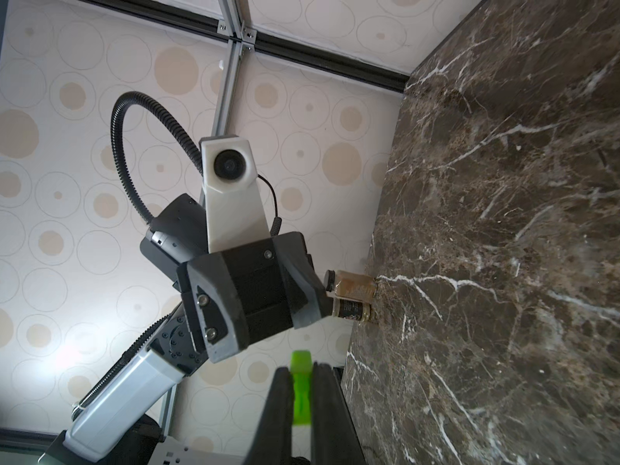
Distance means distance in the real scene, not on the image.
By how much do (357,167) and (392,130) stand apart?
13.1 cm

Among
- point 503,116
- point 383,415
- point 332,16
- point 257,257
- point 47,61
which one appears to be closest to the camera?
point 257,257

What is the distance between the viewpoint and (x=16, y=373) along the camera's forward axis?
2.103ft

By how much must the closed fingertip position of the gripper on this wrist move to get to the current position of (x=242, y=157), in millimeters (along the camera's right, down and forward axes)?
(-46, -100, 90)

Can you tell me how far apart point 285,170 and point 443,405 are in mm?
542

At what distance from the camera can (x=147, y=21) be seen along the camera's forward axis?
58.5 centimetres

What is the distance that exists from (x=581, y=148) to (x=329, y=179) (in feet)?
1.657

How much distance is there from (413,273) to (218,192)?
0.346 metres

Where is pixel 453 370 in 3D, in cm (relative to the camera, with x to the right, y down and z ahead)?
(16.4, 14.7, 30.3)

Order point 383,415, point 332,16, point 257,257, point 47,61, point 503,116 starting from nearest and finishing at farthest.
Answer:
point 257,257
point 503,116
point 383,415
point 332,16
point 47,61

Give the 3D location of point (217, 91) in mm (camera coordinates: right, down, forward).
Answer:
(-227, -321, 628)

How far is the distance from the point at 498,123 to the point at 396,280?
0.884ft

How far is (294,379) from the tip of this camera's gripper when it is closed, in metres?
0.007

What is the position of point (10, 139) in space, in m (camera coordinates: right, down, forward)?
(-0.704, -0.203, 0.590)

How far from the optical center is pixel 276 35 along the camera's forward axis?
0.612m

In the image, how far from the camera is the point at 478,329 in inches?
11.07

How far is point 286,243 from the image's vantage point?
18.3cm

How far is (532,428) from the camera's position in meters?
0.212

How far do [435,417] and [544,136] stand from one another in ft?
1.006

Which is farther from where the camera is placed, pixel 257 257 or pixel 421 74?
pixel 421 74

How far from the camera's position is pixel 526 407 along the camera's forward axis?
0.720 ft

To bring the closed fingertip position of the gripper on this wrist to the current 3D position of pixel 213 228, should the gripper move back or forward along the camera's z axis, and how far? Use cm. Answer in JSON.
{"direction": "forward", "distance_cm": 8.9}

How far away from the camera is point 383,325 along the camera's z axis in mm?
490

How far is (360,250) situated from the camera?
2.344ft

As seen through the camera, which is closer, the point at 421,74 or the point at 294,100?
the point at 421,74

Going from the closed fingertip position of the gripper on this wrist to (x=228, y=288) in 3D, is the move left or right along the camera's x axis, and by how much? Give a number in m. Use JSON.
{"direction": "left", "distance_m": 0.043}

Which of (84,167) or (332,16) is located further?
(84,167)
